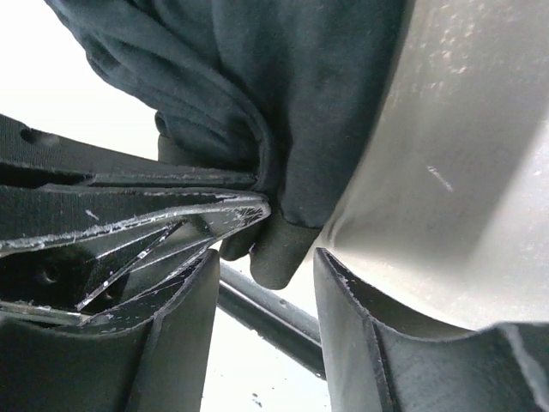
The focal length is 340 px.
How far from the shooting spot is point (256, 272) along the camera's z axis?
16.1 centimetres

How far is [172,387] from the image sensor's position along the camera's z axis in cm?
7.9

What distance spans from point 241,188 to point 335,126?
0.142 feet

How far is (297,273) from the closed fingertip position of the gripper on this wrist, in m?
0.032

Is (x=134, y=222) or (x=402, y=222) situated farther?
(x=402, y=222)

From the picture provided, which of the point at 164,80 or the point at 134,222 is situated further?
the point at 164,80

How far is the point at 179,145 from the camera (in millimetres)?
142

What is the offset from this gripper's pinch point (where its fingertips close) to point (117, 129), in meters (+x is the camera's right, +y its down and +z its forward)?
(-0.103, -0.074, 0.079)

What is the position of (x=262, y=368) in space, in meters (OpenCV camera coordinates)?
(-0.008, 0.105, 0.221)

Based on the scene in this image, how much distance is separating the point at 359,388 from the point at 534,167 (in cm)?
8.0

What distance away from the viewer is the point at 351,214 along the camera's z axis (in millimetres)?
140

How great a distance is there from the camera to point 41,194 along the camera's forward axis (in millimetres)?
91

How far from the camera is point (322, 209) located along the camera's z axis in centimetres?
13.3

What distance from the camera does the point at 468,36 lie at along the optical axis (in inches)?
3.72

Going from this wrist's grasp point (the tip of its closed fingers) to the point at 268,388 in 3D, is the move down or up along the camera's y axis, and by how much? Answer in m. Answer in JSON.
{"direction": "down", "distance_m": 0.100}

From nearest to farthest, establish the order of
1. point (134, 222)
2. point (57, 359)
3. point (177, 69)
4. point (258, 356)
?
1. point (57, 359)
2. point (134, 222)
3. point (177, 69)
4. point (258, 356)

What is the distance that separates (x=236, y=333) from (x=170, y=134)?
14.5cm

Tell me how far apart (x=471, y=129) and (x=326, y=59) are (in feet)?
0.165

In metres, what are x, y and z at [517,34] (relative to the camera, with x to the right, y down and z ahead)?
(0.064, -0.046, 0.088)

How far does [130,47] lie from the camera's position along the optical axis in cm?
12.5

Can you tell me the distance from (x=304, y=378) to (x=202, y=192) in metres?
0.140

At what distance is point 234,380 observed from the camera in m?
0.246

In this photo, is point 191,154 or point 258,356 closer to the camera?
point 191,154

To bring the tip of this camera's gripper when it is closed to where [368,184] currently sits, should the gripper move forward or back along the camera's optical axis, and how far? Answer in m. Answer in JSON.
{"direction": "back", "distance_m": 0.019}

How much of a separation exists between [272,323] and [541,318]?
14.5 cm

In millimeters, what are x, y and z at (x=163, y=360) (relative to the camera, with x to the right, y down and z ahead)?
(-24, 33, 72)

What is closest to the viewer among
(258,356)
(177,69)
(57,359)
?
(57,359)
